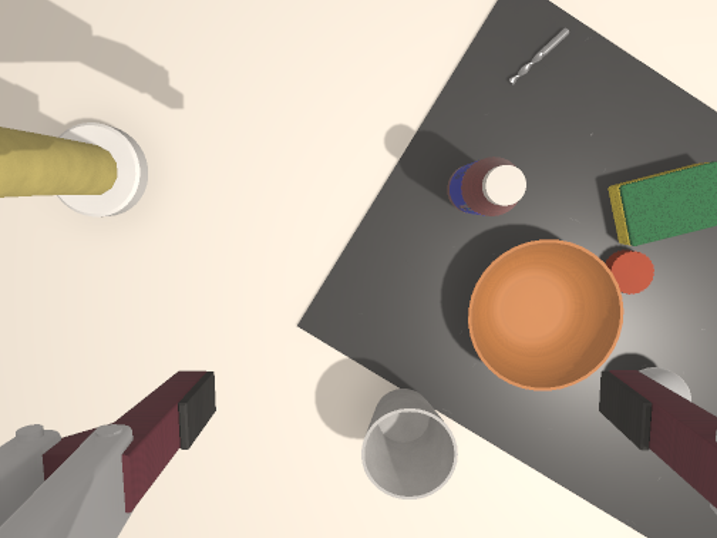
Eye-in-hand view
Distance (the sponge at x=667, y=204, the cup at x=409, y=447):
34.5cm
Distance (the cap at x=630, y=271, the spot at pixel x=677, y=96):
17.5cm
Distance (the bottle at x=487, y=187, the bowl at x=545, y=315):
20.1cm
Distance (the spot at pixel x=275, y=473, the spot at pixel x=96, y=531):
51.6cm
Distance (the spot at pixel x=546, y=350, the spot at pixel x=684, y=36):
33.0cm
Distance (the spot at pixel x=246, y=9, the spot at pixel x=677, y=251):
48.7cm
